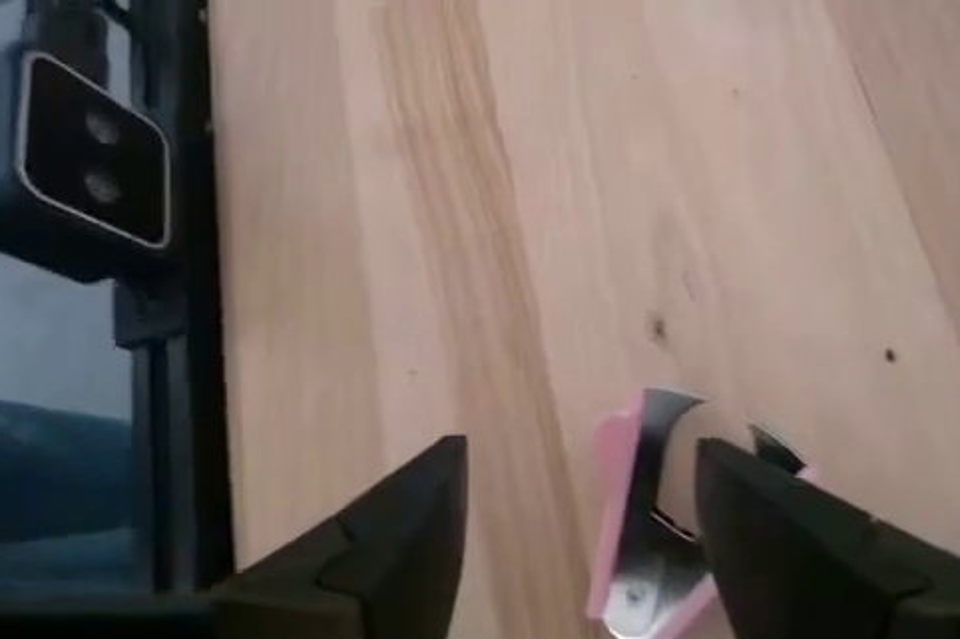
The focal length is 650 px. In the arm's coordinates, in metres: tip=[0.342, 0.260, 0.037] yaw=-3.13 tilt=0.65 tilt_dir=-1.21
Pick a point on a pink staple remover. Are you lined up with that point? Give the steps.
Pink staple remover: pixel (656, 522)
Where the gripper would land if lowered straight down: (617, 478)
Error right in the picture ~ 0.009 m
Error up in the picture ~ -0.009 m
Picture right, in the arm's axes = (cos(yaw), sin(yaw)) = (cos(-3.13), sin(-3.13)) = (-1.000, -0.012)
Picture up, in the arm's axes = (-sin(yaw), cos(yaw)) = (0.012, -1.000)
Move = error right * picture right + error up * picture up = 0.009 * (-1.000, -0.012) + (-0.009) * (0.012, -1.000) = (-0.009, 0.009) m
Goal = tip + move = (0.342, 0.260) + (-0.009, 0.009) = (0.333, 0.269) m
Distance to move = sqrt((-0.009)**2 + 0.009**2) = 0.013 m
Lined up (within 0.02 m)? 0.013 < 0.02, so yes
